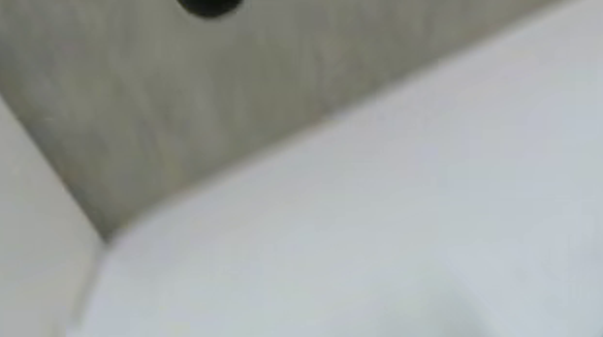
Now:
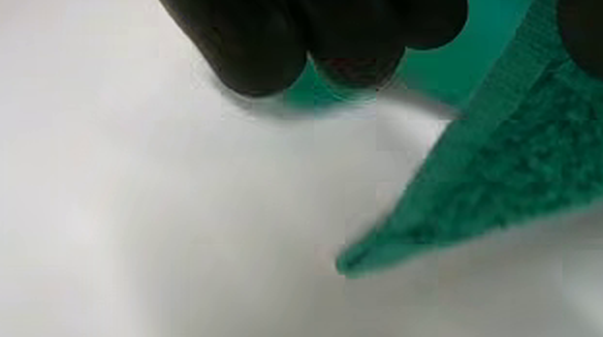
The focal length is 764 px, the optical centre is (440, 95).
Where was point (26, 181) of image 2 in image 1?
[346, 284]
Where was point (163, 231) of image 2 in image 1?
out of view
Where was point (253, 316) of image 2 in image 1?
out of view
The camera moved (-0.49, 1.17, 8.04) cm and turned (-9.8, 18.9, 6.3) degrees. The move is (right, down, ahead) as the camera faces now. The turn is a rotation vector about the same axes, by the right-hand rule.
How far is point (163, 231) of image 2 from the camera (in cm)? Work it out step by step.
Match in image 1: out of view, so can't triangulate
Depth: about 28.3 cm
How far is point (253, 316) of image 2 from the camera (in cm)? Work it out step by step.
Match in image 1: out of view, so can't triangulate
Depth: about 24.3 cm
